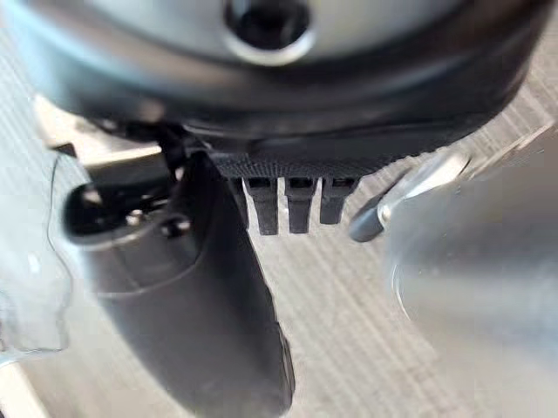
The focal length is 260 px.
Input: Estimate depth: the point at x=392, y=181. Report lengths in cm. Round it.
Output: 55 centimeters
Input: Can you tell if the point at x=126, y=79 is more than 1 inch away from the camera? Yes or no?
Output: Yes
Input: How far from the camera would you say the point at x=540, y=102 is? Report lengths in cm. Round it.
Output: 49 centimeters
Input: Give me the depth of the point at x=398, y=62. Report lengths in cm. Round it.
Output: 5 centimeters
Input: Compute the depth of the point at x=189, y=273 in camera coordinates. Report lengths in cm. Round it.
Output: 6 centimeters
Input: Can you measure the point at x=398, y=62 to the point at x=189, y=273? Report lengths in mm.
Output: 64 millimeters
